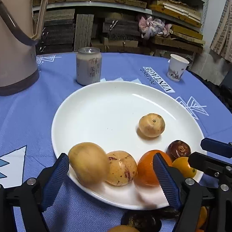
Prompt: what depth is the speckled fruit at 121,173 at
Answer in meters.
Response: Around 0.136m.

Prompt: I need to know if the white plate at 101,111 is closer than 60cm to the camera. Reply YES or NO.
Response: YES.

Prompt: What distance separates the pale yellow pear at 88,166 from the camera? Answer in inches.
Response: Approximately 4.4in.

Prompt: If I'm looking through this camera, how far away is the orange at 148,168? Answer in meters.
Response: It's about 0.140m away.

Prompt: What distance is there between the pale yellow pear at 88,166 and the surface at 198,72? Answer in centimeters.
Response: Close to 187.5cm.

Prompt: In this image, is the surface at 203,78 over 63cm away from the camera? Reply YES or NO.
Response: YES.

